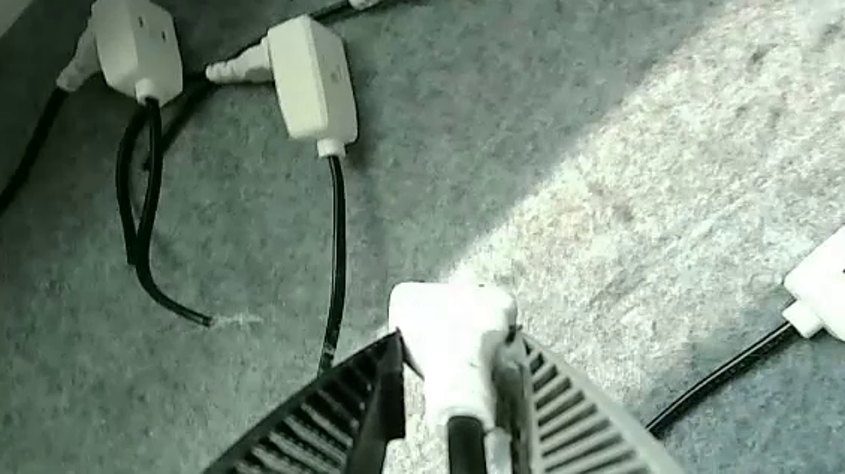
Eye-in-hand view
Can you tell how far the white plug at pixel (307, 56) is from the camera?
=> 10.2 inches
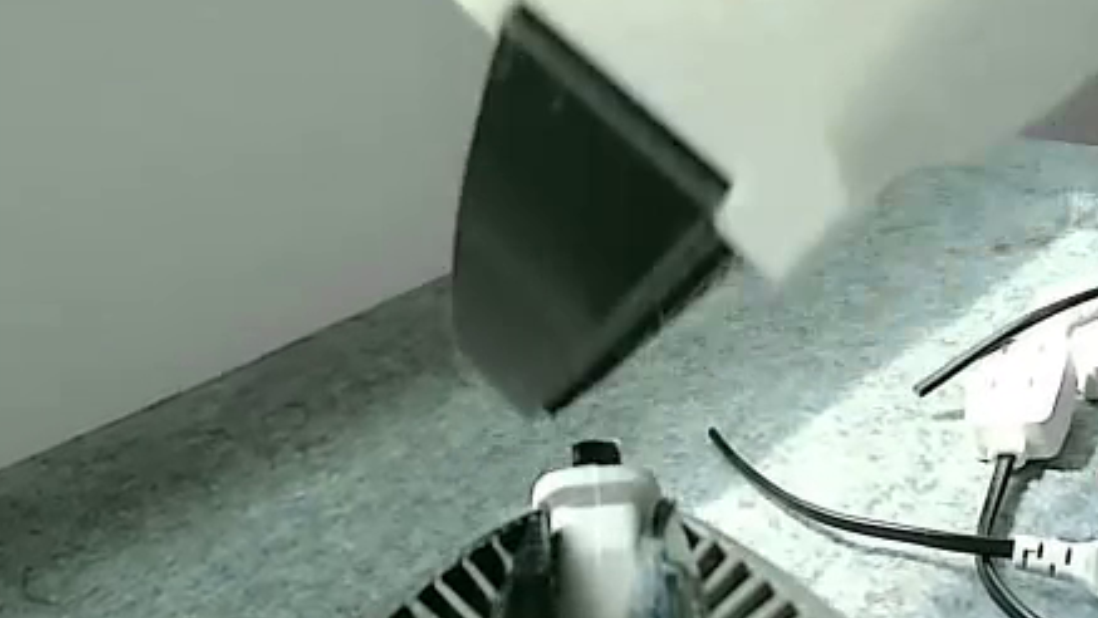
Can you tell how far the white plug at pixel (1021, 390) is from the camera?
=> 14.5 inches
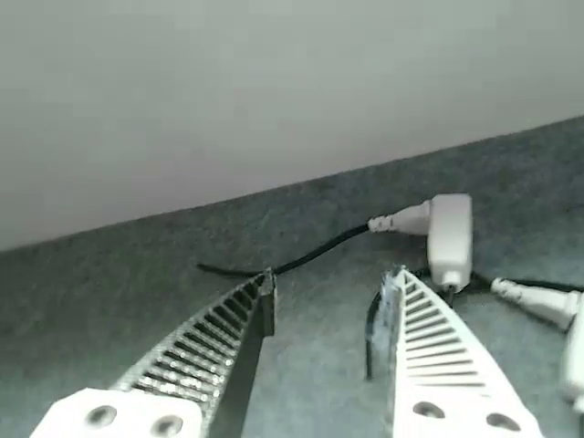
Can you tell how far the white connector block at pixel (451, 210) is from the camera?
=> 8.9 inches
